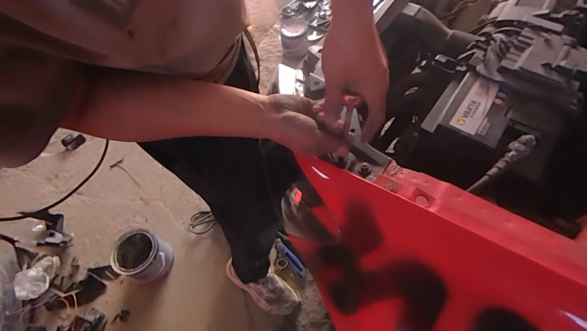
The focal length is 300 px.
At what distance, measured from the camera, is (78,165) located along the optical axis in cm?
143.0

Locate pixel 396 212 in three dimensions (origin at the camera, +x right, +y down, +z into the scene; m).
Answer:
(0.125, 0.057, 0.359)

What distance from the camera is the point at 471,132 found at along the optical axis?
1.425ft

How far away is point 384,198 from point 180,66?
304 millimetres

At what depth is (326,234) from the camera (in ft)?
1.516

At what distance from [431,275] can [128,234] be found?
3.333 feet

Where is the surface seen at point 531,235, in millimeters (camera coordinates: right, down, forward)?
(267, 79, 332)

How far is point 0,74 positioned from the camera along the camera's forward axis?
0.627 ft

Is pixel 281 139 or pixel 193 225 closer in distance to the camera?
pixel 281 139

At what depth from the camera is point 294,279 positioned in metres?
1.102

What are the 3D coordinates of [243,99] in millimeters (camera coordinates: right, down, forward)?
(-63, -83, 376)

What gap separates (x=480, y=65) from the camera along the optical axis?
49.5 cm

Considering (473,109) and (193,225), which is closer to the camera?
(473,109)

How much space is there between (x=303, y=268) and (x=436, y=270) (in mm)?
837

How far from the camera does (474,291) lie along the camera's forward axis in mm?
308

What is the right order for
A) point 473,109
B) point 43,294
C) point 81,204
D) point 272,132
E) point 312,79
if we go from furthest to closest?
point 81,204 → point 43,294 → point 312,79 → point 473,109 → point 272,132

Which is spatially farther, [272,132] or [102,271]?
[102,271]

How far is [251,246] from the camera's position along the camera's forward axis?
2.491 ft

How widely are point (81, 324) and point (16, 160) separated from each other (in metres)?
1.041

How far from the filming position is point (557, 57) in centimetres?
47.5

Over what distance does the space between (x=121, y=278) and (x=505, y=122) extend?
4.163 ft

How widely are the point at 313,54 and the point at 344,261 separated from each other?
0.487m

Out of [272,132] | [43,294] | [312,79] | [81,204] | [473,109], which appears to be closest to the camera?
[272,132]
